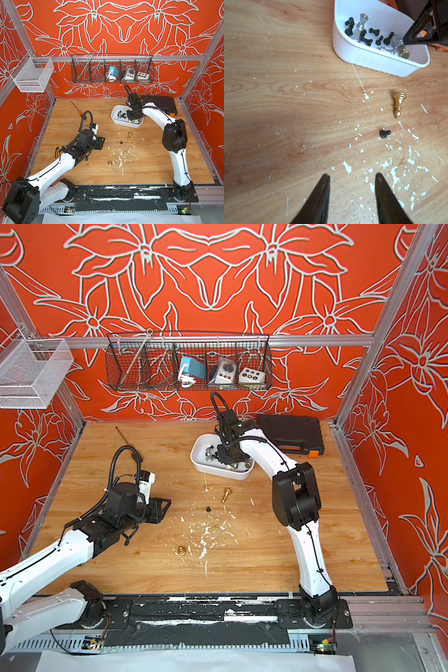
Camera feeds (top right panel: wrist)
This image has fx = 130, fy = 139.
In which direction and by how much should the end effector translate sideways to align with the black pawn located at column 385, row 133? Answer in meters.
right by 0.066m
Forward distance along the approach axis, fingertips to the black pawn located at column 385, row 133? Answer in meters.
approx. 0.140m
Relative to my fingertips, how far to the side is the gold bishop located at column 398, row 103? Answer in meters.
right by 0.106m
